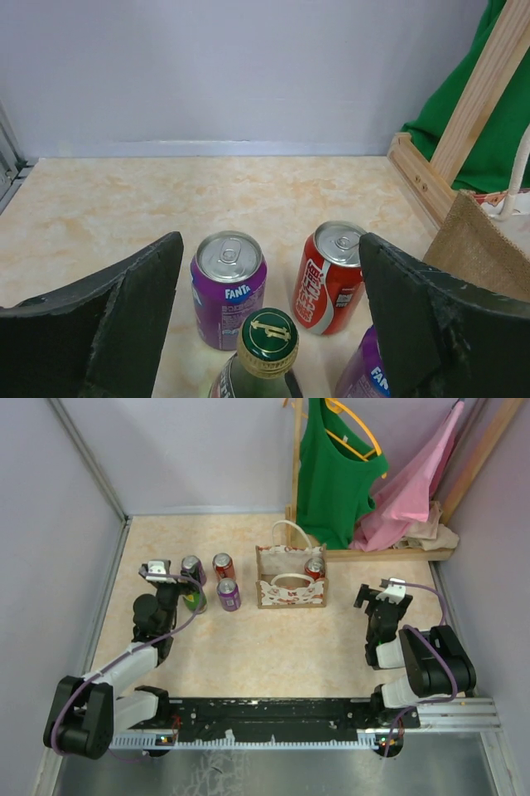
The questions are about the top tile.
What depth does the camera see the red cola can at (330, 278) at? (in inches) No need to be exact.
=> Roughly 11 in from the viewpoint.
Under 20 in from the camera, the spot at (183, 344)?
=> yes
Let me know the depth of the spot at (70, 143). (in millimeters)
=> Looks like 551 mm.
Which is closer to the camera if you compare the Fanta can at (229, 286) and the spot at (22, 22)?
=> The Fanta can at (229, 286) is in front.
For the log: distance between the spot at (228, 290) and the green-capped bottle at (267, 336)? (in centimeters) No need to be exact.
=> ~11 cm
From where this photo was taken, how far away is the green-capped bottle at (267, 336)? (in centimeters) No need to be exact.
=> 14 cm.
